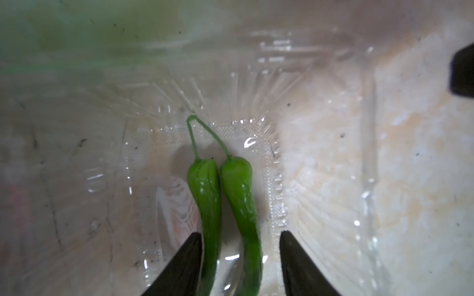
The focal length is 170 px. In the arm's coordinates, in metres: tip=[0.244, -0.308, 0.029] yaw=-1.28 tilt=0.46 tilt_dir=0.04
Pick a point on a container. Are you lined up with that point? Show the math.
Container: pixel (99, 216)
Going straight down, the gripper lands at: (238, 239)
Gap right in the picture ≈ -0.085 m
Gap up in the picture ≈ 0.010 m
Picture right, in the arm's axes = (cos(yaw), sin(yaw)) = (cos(-1.28), sin(-1.28)) = (0.287, -0.958)
Picture up, in the arm's axes = (-sin(yaw), cos(yaw)) = (0.958, 0.287)
Move = gap right * picture right + gap up * picture up = -0.085 * (0.287, -0.958) + 0.010 * (0.958, 0.287) = (-0.015, 0.084) m
Goal = tip + move = (0.244, -0.308) + (-0.015, 0.084) = (0.229, -0.224) m
Length of the move = sqrt((-0.015)^2 + 0.084^2) = 0.085 m
Lined up (within 0.02 m)? 0.085 >= 0.02, so no
